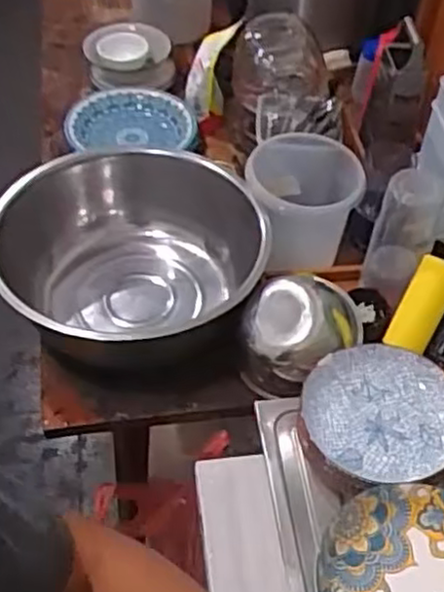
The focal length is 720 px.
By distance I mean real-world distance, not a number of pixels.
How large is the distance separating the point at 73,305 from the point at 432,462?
1.839 ft

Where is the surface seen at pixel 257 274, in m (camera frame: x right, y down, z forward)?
(0.051, -0.029, 1.038)

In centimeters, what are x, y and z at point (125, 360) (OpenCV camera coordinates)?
(-13.5, 9.3, 102.0)

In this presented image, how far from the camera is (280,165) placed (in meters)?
1.170

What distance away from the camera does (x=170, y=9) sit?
1508mm

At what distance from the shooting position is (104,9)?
5.288ft

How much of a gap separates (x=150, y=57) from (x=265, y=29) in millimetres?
251

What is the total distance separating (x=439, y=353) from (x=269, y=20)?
2.070 ft

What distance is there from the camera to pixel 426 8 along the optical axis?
49.57 inches

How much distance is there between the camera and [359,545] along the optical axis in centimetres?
73.8

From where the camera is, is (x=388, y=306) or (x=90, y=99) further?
(x=90, y=99)

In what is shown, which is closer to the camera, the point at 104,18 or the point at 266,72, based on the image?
the point at 266,72

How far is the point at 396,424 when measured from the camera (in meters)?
0.860

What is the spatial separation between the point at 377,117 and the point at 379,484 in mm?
776

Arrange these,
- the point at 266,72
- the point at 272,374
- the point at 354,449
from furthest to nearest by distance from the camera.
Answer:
the point at 266,72 → the point at 272,374 → the point at 354,449

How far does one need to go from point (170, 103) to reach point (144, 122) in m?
0.058

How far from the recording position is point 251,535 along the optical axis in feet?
2.707

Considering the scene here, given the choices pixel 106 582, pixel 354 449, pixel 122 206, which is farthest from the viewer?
pixel 122 206

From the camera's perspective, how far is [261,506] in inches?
33.41

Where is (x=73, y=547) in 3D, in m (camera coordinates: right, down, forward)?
(-0.092, 0.154, 0.431)

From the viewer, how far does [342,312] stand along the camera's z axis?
1001 mm

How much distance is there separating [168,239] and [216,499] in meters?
0.458
